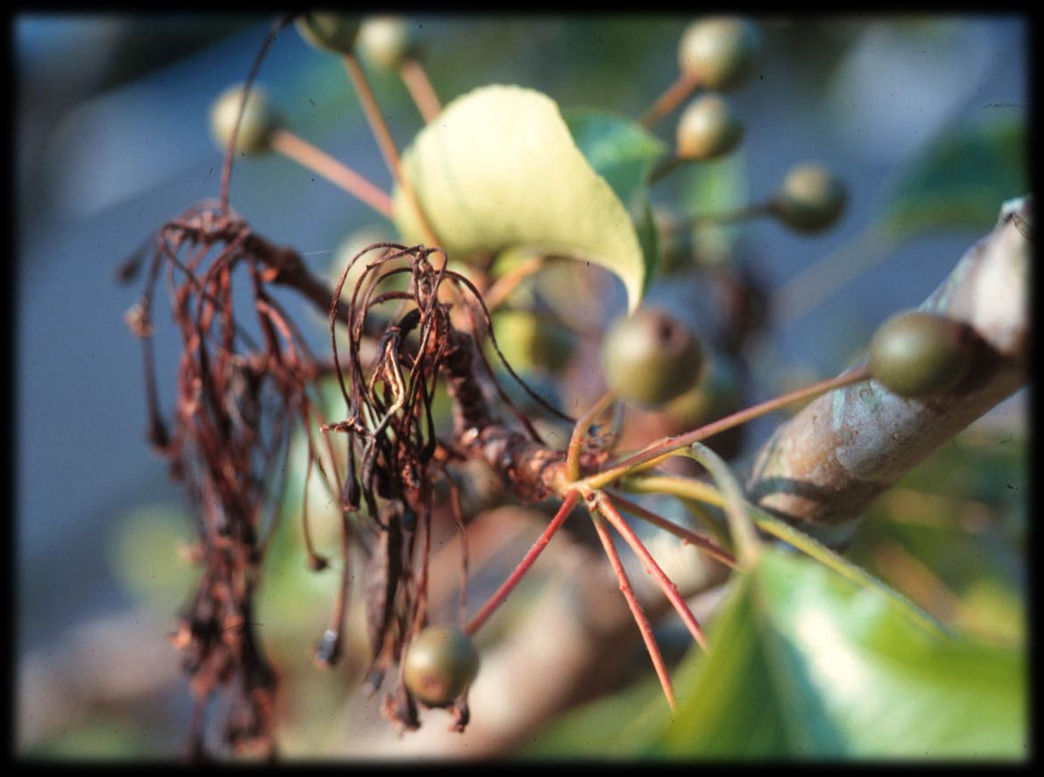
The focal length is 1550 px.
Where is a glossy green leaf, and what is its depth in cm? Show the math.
Position in the image: (814, 686)
Opposite edges: (526, 753), (1023, 673)
Size in pixels = sqrt((1023 - 526)^2 + (753 - 673)^2) = 503 px
True size: about 4.9 cm
Depth = focal length * true size / size in pixels = 1550 * 4.9 / 503 = 15.1 cm
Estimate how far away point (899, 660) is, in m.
0.150
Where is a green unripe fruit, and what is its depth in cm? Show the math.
Position in the image: (919, 353)
Opposite edges: (870, 360), (968, 346)
Size in pixels = sqrt((968 - 870)^2 + (360 - 346)^2) = 99 px
True size: about 1.0 cm
Depth = focal length * true size / size in pixels = 1550 * 1.0 / 99 = 15.7 cm
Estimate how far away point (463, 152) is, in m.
0.214
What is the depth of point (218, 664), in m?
0.231
